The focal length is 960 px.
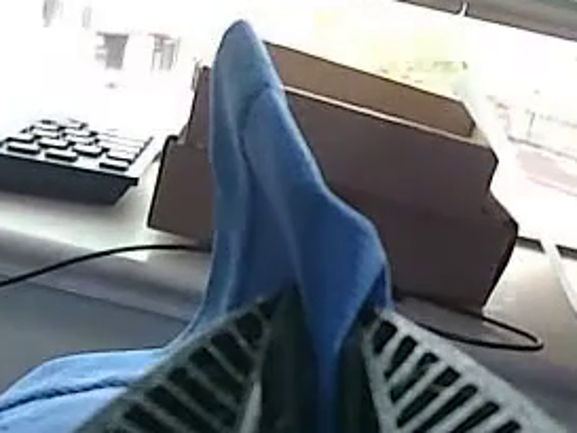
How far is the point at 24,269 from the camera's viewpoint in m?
0.592

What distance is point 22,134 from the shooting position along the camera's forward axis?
2.269 feet

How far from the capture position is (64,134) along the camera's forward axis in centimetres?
70.7

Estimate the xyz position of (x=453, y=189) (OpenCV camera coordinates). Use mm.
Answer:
(92, -15, 532)

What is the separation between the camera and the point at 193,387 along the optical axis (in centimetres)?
11.1

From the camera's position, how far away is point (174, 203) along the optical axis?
0.606 m

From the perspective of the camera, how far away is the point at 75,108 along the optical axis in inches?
30.61

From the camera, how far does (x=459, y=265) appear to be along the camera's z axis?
54.7cm

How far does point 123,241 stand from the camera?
601 millimetres

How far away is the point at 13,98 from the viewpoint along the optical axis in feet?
2.547
